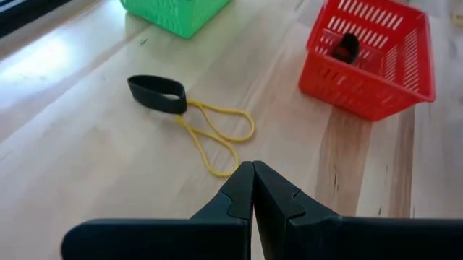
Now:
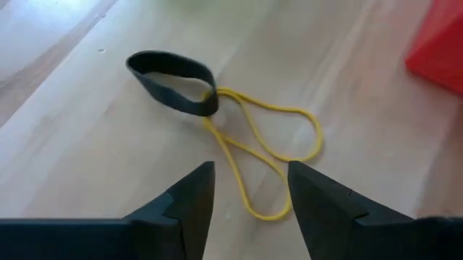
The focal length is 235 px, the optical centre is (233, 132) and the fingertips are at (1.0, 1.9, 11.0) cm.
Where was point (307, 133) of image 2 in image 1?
[244, 125]
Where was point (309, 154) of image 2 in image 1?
[247, 137]
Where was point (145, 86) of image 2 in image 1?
[136, 98]
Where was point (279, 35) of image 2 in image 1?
[225, 71]
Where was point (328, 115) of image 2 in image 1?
[257, 115]
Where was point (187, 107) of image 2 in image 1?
[167, 106]
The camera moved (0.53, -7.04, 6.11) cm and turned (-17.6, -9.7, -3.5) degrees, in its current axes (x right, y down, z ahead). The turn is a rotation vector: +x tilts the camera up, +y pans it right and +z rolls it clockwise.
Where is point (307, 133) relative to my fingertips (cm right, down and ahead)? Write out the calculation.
Match in image 1: (244, 125)
Lens distortion: small
Without the rotation = (244, 125) rotated by (17.6, 9.7, 3.5) degrees = (290, 51)
Parallax in y = 51 - 133 = -82 px
Pixels from centre = 51 - 132 = -81 px
Depth = (focal length * move down - pixels from centre * move ahead) / parallax = (235 * (-7.04) - (-81) * 6.11) / (-82) = (-1654.4 - (-494.91)) / (-82) = -1159.49 / (-82) = 14.1 cm
Right of the camera = (x - centre x) * depth / focal length = (307 - 233) * 14.1 / 235 = 4.4 cm
Down from the camera = (y - centre y) * depth / focal length = (133 - 132) * 14.1 / 235 = 0.1 cm
Offset = (right, down, depth) - fingertips = (4.4, 0.1, 14.1) - (1.0, 1.9, 11.0) = (3.4, -1.8, 3.1) cm
Would closing now pinch that exact spot? no
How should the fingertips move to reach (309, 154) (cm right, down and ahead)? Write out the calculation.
Match in image 1: (247, 137)
Lens distortion: small
Without the rotation = (247, 137) rotated by (17.6, 9.7, 3.5) degrees = (291, 64)
Parallax in y = 64 - 154 = -90 px
Pixels from centre = 64 - 132 = -68 px
Depth = (focal length * move down - pixels from centre * move ahead) / parallax = (235 * (-7.04) - (-68) * 6.11) / (-90) = (-1654.4 - (-415.48)) / (-90) = -1238.92 / (-90) = 13.8 cm
Right of the camera = (x - centre x) * depth / focal length = (309 - 233) * 13.8 / 235 = 4.5 cm
Down from the camera = (y - centre y) * depth / focal length = (154 - 132) * 13.8 / 235 = 1.3 cm
Offset = (right, down, depth) - fingertips = (4.5, 1.3, 13.8) - (1.0, 1.9, 11.0) = (3.5, -0.6, 2.8) cm
Would closing now pinch that exact spot? no
